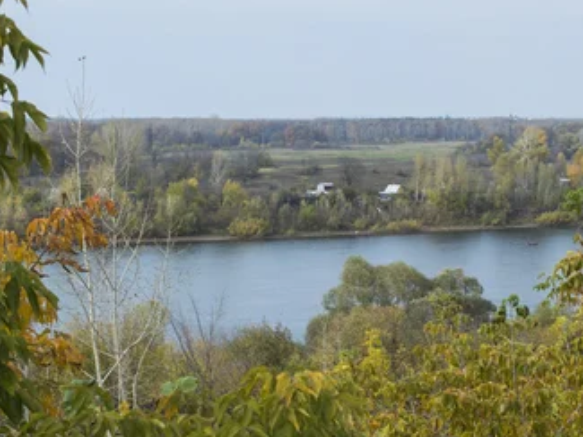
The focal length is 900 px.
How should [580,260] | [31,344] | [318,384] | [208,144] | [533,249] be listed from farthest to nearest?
[208,144] → [533,249] → [580,260] → [31,344] → [318,384]

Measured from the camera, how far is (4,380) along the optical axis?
7.89ft

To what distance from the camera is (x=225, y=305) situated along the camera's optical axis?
29918mm

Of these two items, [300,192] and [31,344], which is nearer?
[31,344]

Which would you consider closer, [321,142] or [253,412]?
[253,412]

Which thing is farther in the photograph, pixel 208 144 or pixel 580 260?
pixel 208 144

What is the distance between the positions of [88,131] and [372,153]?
5407cm

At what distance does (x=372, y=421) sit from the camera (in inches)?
181

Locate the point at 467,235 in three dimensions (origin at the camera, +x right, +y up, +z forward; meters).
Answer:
(9.02, -0.87, 45.46)

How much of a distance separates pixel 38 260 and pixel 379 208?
4444 centimetres

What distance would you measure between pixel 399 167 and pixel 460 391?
184 feet

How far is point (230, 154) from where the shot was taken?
5282cm

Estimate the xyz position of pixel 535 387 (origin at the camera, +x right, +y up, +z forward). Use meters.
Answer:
(1.13, -0.79, 4.10)

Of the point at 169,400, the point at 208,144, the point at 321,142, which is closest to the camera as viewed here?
the point at 169,400

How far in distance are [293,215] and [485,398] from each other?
133ft

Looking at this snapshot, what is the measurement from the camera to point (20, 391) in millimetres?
2438

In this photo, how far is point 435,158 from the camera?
55.7 metres

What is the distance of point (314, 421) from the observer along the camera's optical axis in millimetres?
2090

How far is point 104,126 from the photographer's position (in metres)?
18.2

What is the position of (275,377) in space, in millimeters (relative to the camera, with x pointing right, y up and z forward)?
(-40, -406, 2311)

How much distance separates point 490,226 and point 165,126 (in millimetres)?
19934

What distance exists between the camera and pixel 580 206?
412 cm

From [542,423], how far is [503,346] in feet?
1.81
